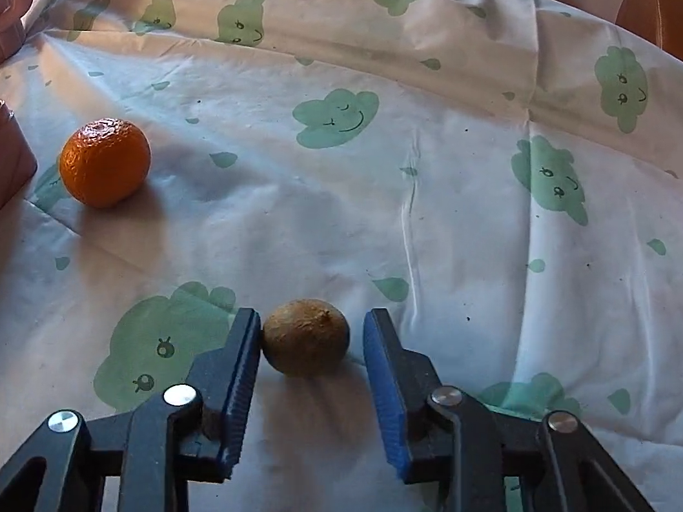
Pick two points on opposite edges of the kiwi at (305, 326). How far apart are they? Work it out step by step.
Real span ≈ 2.3 cm
Endpoints: (305, 299), (305, 376)
Apparent span = 376 - 299 = 77 px
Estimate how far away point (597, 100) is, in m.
0.20
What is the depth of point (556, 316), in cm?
12.7
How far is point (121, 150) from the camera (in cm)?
16.1
